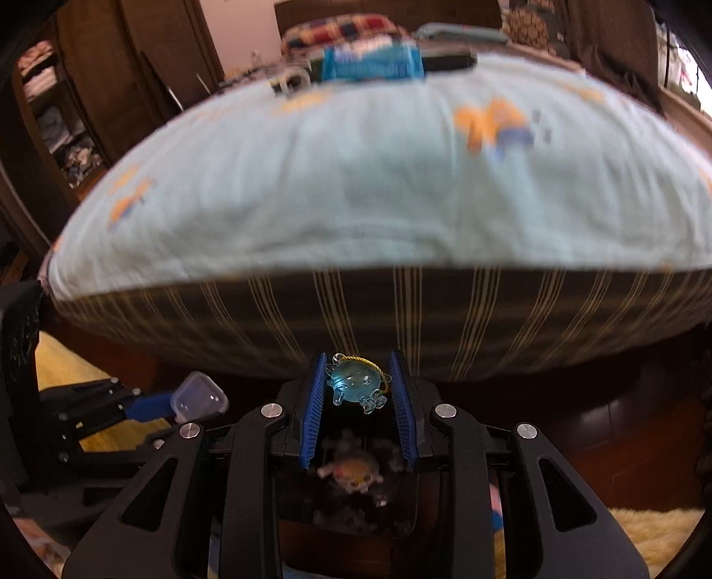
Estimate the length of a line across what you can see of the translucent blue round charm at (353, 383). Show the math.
True size ~ 2.3 cm
Edge pixels: (331, 377), (382, 391)
Size in the image = sqrt((382 - 331)**2 + (391 - 377)**2) = 53 px
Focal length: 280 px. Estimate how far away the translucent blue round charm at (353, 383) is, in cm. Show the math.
Distance = focal length * true size / size in the image = 280 * 2.3 / 53 = 12.2 cm
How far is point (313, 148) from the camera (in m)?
0.131
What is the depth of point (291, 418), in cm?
7.6
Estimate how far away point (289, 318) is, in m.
0.156
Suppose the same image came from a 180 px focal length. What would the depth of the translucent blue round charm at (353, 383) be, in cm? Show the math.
Distance = focal length * true size / size in the image = 180 * 2.3 / 53 = 7.8 cm
